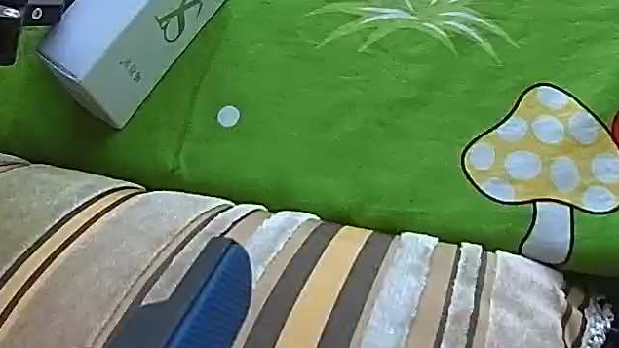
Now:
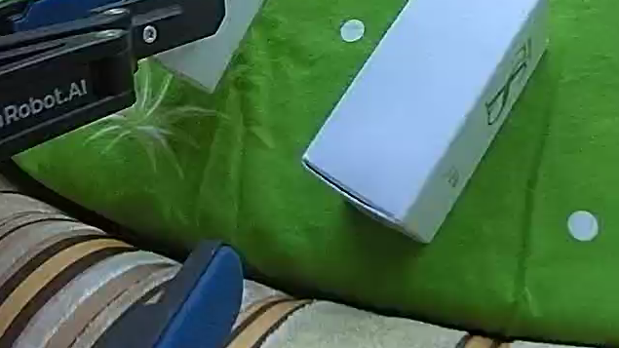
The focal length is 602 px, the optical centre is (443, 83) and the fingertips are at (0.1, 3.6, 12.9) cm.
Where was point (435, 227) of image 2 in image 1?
[127, 116]
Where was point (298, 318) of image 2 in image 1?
[10, 172]
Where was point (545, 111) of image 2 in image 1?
[217, 38]
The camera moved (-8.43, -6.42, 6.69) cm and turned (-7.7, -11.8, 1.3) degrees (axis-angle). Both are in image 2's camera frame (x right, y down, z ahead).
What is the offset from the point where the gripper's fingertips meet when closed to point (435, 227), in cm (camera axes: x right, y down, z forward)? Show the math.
In image 1: (127, 116)
Lens distortion: large, but it has little effect on this depth
Without the rotation = (127, 116) rotated by (7.7, 11.8, -1.3) degrees = (271, 41)
Disparity in y = 41 - 227 = -186 px
Pixels from centre = 41 - 83 = -42 px
Depth = (focal length * move down - pixels from centre * move ahead) / disparity = (602 * (-6.42) - (-42) * 6.69) / (-186) = (-3864.84 - (-280.98)) / (-186) = -3583.86 / (-186) = 19.3 cm
Right of the camera = (x - centre x) * depth / focal length = (435 - 443) * 19.3 / 602 = -0.3 cm
Down from the camera = (y - centre y) * depth / focal length = (227 - 83) * 19.3 / 602 = 4.6 cm
Offset = (right, down, depth) - fingertips = (-0.3, 4.6, 19.3) - (0.1, 3.6, 12.9) = (-0.4, 1.0, 6.4) cm
Would the fingertips close on that exact spot? no
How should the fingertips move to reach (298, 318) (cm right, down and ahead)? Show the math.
In image 1: (10, 172)
Lens distortion: large, but it has little effect on this depth
Without the rotation = (10, 172) rotated by (7.7, 11.8, -1.3) degrees = (180, 92)
Disparity in y = 92 - 318 = -226 px
Pixels from centre = 92 - 83 = 9 px
Depth = (focal length * move down - pixels from centre * move ahead) / disparity = (602 * (-6.42) - 9 * 6.69) / (-226) = (-3864.84 - 60.21) / (-226) = -3925.05 / (-226) = 17.4 cm
Right of the camera ~ -4.5 cm
Down from the camera ~ 7.3 cm
Offset = (right, down, depth) - fingertips = (-4.5, 7.3, 17.4) - (0.1, 3.6, 12.9) = (-4.6, 3.7, 4.5) cm
Would the fingertips close on that exact spot? no
